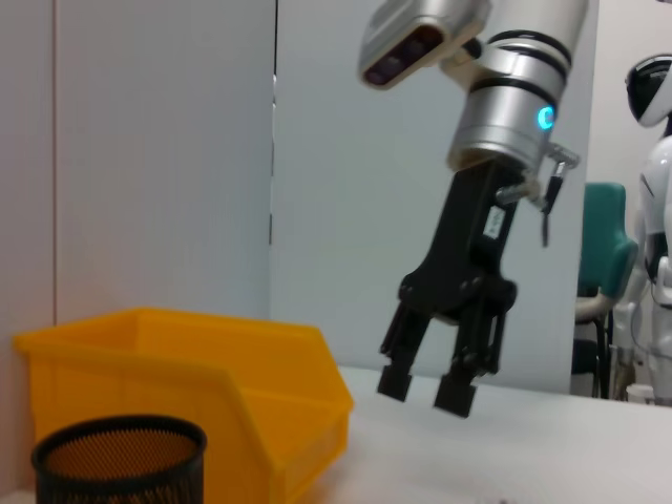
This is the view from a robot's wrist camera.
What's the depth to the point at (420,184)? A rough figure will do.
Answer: 82 centimetres
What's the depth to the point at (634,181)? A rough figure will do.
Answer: 237 centimetres
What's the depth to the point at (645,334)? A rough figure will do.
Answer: 191 centimetres
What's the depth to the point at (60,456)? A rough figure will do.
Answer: 33 centimetres
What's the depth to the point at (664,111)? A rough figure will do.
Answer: 188 centimetres
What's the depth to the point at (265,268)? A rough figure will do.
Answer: 88 centimetres
